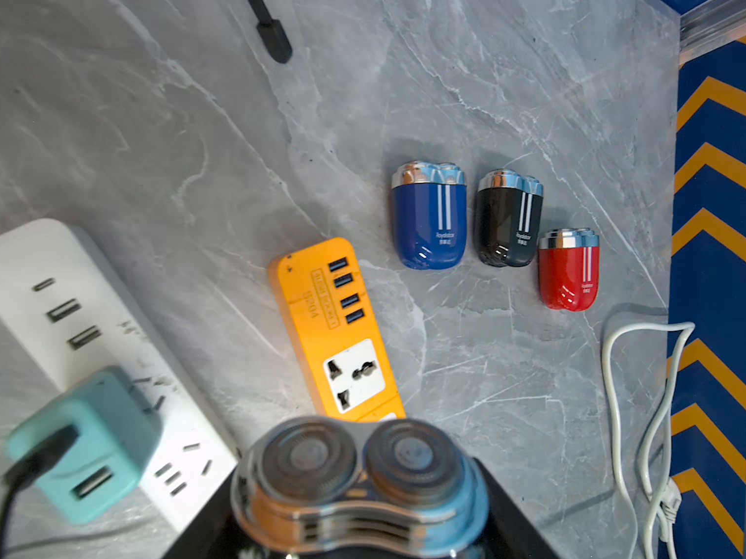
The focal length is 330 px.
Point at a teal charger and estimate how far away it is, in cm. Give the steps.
Position in the image: (103, 408)
Endpoints: (55, 399), (127, 493)
Span in the image = sqrt((127 - 55)**2 + (493 - 399)**2) = 118 px
Actual span ~ 4.1 cm
Depth = focal length * actual span / span in the image = 330 * 4.1 / 118 = 11.5 cm
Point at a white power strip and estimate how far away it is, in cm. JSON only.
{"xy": [41, 275], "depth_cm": 14.6}
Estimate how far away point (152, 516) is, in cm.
18.8
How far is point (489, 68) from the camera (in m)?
0.283
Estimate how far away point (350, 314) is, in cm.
20.1
